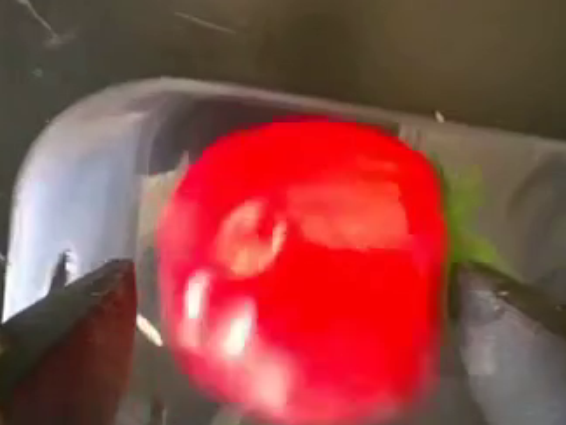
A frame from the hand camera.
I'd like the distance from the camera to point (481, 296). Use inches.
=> 3.7 inches.
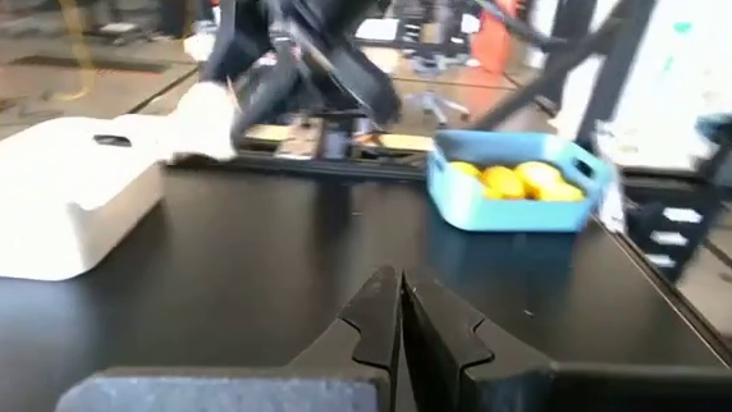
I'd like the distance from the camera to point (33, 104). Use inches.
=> 127.2 inches.
